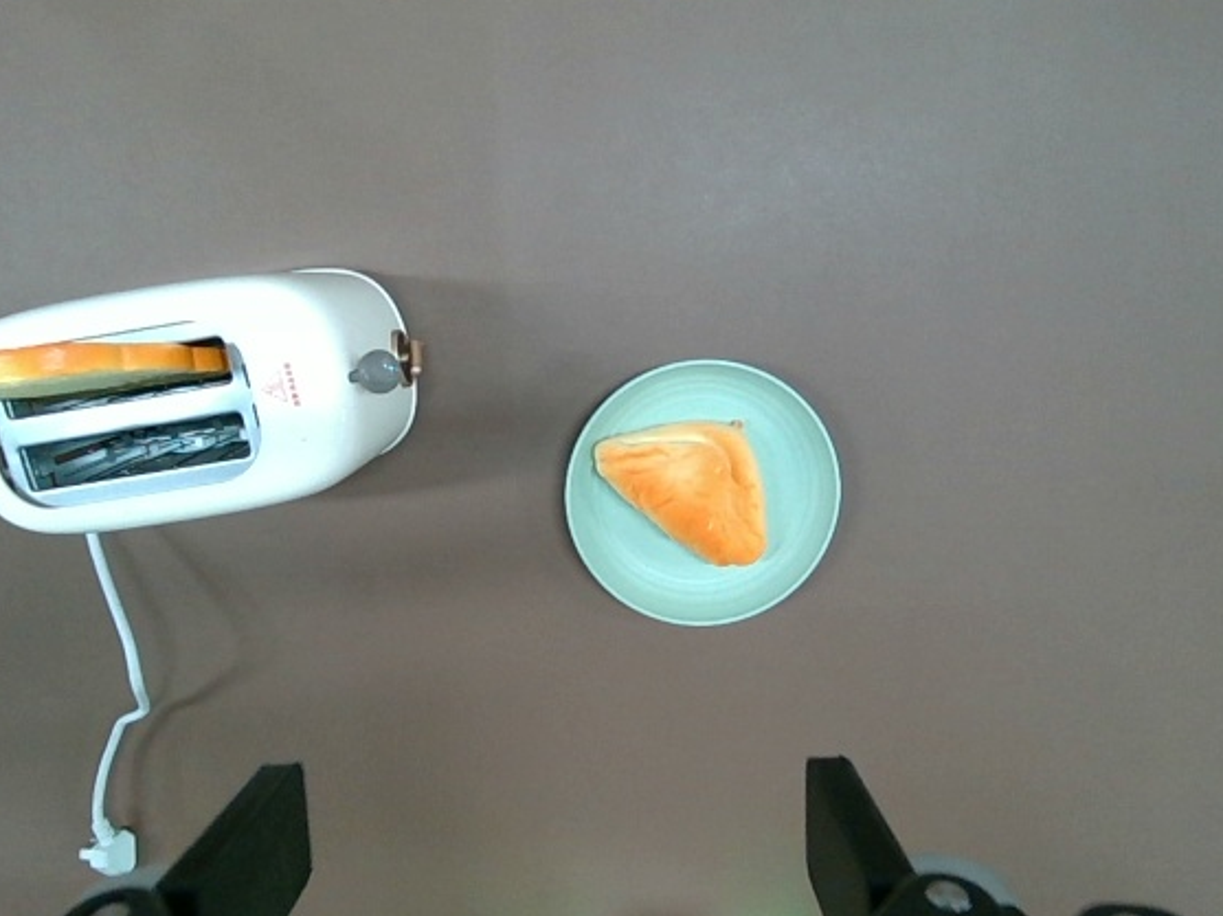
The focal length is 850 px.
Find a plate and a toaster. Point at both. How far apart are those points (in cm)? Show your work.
Plate: pixel (664, 581), depth: about 64.3 cm
Toaster: pixel (301, 405), depth: about 45.9 cm
Gap across the image: about 24.0 cm
Depth gap = 64.3 - 45.9 = 18.4 cm
Straight-line distance = sqrt(gap across the image^2 + depth gap^2) = sqrt(24.0^2 + 18.4^2) = 30.2 cm
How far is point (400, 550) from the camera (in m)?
0.65
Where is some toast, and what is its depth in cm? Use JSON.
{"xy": [71, 370], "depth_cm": 38.9}
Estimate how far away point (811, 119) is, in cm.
58.5
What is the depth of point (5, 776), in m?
0.68
